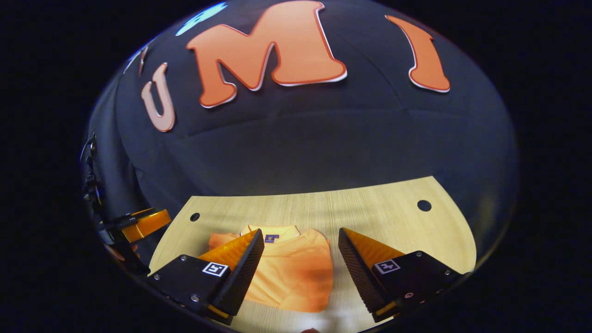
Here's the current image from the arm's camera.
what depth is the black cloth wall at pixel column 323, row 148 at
Close to 0.396 metres.
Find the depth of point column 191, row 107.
0.326 metres, roughly.
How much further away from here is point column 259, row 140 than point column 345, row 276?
Point column 259, row 140 is 0.148 metres farther back.
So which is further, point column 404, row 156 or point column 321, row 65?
Point column 404, row 156, by depth.
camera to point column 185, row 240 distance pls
Roughly 0.395 metres from the viewpoint.
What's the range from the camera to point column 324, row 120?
Estimated at 0.340 metres.
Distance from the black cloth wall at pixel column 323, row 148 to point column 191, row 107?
It's about 0.425 metres.
